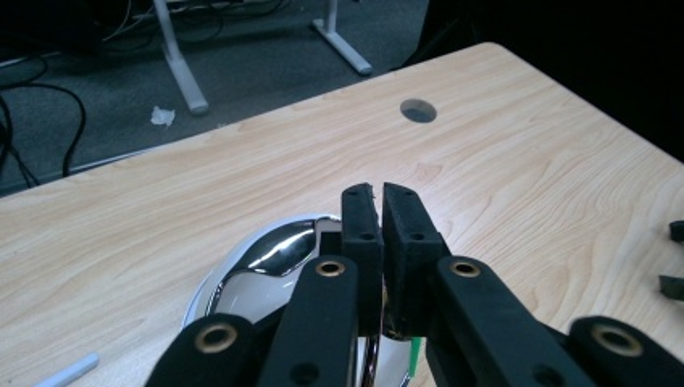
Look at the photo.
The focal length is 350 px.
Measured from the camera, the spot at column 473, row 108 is 18.9 inches away.
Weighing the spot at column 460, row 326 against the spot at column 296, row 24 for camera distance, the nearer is the spot at column 460, row 326.
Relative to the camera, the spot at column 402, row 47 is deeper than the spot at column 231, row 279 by 67.0 inches.
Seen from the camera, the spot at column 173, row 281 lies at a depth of 11.5 inches.
